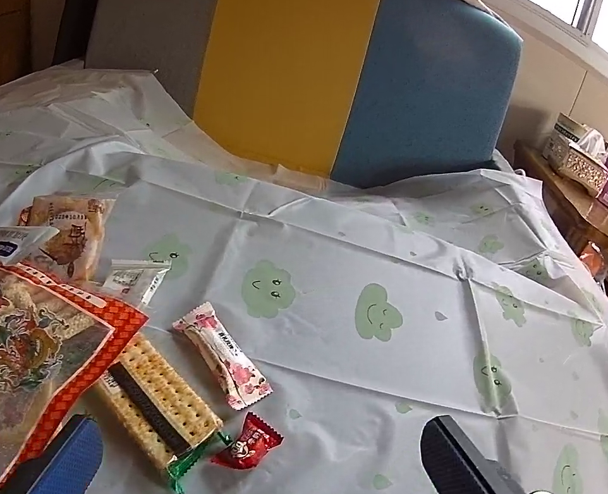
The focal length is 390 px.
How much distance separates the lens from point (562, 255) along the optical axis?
0.577 meters

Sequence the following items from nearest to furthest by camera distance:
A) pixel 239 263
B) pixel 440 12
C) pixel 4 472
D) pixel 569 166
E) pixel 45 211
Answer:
pixel 4 472 < pixel 45 211 < pixel 239 263 < pixel 440 12 < pixel 569 166

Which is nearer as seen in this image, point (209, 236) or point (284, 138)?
point (209, 236)

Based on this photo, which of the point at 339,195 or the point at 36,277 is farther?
the point at 339,195

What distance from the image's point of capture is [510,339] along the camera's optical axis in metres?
0.351

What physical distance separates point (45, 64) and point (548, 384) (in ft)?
5.688

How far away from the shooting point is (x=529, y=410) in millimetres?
283

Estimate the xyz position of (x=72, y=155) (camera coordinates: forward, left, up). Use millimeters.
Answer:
(390, 266, 117)

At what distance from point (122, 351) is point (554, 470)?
1.137 feet

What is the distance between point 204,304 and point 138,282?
0.055 meters

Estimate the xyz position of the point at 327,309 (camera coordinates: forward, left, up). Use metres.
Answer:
(0.320, -0.020, -0.052)

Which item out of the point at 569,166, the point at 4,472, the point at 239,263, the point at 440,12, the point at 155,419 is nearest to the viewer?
the point at 4,472

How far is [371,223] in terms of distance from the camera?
0.443m

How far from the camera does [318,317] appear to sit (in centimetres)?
31.0

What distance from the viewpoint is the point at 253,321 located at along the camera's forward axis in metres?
0.289

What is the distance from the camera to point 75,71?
780 millimetres

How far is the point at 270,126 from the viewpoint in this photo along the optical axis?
0.914 metres

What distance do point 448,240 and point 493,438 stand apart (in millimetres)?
459

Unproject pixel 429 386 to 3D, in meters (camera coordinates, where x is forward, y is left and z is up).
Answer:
(0.282, -0.101, -0.106)

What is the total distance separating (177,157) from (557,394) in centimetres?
65.1

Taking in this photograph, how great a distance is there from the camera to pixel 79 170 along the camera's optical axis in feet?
1.256

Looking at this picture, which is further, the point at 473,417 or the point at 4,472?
the point at 473,417

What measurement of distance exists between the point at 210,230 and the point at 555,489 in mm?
389
